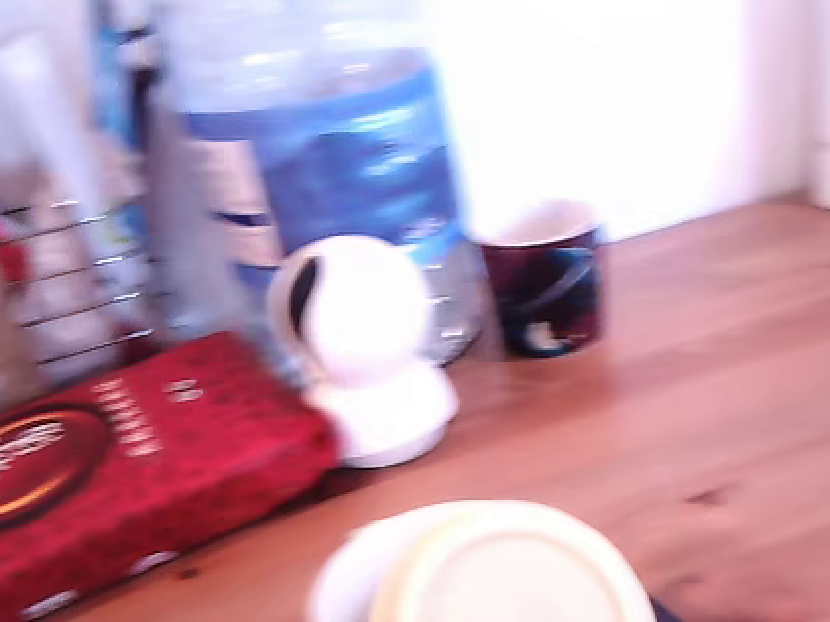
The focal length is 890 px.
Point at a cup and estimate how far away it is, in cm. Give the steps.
Pixel: (539, 252)
Edges: (494, 295), (600, 265)
Span in pixels = sqrt((600 - 494)^2 + (295 - 265)^2) = 110 px
Actual span ≈ 6.8 cm
Distance from the camera = focal length * actual span / span in pixels = 890 * 6.8 / 110 = 55.0 cm
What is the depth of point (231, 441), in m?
0.443
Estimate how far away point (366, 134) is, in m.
0.476
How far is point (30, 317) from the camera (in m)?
0.522
